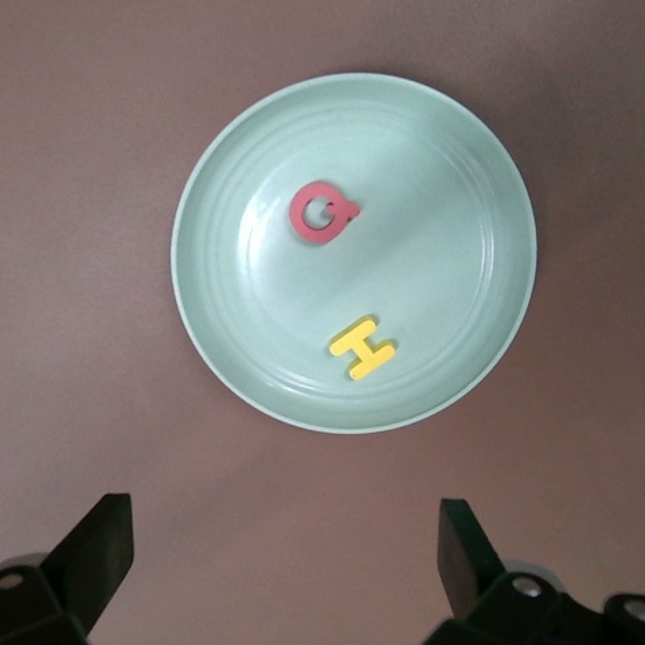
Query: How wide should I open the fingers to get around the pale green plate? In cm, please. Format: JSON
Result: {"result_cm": 19.8}
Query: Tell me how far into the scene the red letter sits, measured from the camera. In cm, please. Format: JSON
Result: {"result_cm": 29.5}
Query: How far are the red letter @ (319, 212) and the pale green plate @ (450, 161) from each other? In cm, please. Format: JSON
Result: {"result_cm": 7.7}
